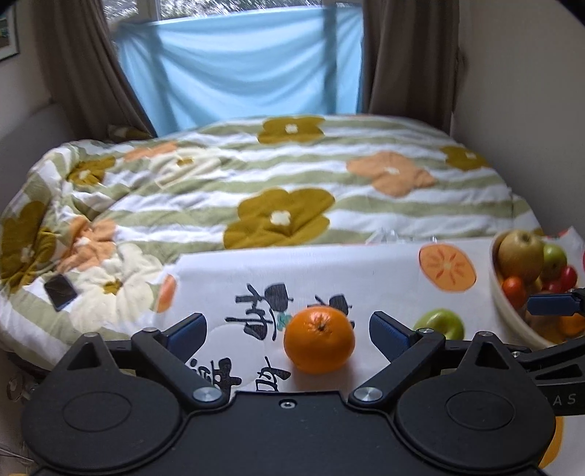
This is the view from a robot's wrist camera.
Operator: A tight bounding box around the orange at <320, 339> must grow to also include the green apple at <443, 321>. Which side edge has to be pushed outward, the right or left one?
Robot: right
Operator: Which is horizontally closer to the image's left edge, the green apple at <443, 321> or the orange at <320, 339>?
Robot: the orange
